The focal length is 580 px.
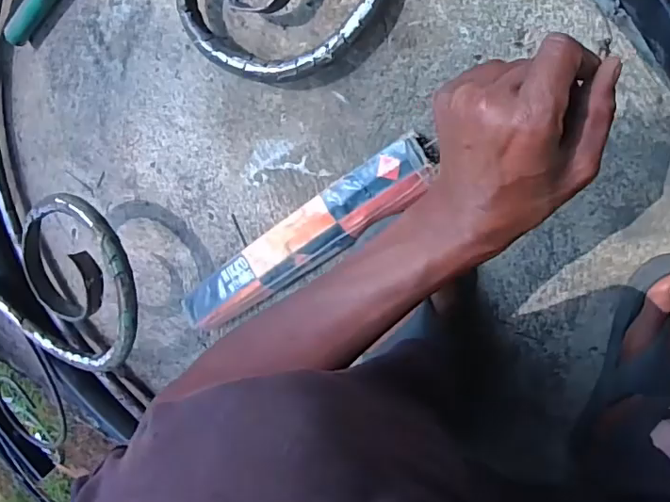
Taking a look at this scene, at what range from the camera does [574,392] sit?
52.5 cm

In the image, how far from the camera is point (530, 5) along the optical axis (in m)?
0.41

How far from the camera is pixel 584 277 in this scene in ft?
1.56

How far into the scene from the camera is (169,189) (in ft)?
1.88

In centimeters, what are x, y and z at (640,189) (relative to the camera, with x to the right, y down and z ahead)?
(25.2, -4.7, 43.2)

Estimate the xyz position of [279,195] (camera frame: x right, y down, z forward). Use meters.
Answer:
(-0.052, -0.050, 0.535)

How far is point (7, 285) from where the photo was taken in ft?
2.18

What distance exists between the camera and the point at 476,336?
0.51 m

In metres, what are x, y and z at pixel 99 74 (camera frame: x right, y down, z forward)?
(-0.257, -0.173, 0.557)

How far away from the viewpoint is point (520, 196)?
0.916 ft

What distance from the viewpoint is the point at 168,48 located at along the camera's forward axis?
0.52 metres

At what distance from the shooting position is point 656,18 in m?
0.30
